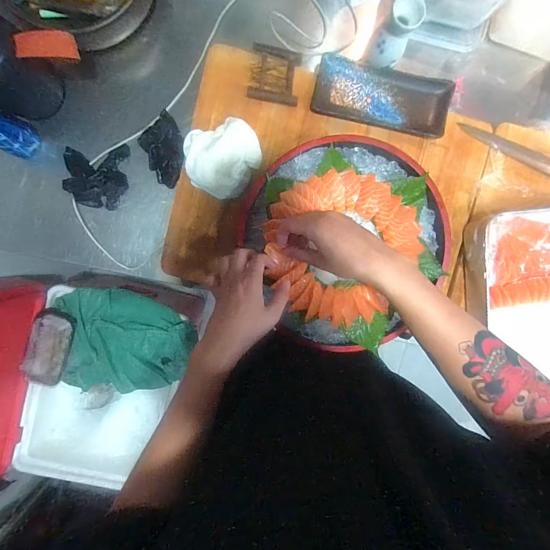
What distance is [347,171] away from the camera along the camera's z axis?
43.3cm

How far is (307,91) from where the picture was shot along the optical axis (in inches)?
18.99

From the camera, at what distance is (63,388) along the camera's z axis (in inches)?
40.83

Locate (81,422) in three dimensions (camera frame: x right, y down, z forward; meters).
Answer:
(-0.703, 0.535, 1.101)

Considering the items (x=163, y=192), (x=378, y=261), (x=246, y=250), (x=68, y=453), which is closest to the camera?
(x=378, y=261)

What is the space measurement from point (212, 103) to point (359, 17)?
0.998 ft

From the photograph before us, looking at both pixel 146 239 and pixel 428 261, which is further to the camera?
pixel 146 239

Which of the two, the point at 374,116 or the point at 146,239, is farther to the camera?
the point at 146,239

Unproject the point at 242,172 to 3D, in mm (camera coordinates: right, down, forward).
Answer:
(-51, -160, 471)

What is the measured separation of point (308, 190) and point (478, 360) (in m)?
0.29

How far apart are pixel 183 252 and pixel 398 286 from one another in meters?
0.34

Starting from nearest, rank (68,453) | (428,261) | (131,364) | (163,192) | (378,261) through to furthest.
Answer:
1. (378,261)
2. (428,261)
3. (163,192)
4. (131,364)
5. (68,453)

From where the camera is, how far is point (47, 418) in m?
1.02

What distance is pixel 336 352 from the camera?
473mm

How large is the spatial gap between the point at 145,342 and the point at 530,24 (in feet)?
3.70

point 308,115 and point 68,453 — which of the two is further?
point 68,453

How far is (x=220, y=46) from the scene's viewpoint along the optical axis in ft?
1.54

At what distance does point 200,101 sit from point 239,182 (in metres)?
0.14

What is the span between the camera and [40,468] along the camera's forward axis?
1.04 meters

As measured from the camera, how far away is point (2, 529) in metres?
0.94

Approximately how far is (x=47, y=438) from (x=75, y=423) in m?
0.08

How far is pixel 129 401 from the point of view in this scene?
1140 millimetres

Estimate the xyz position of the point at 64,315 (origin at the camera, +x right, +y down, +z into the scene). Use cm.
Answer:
(-62.6, 12.2, 90.0)
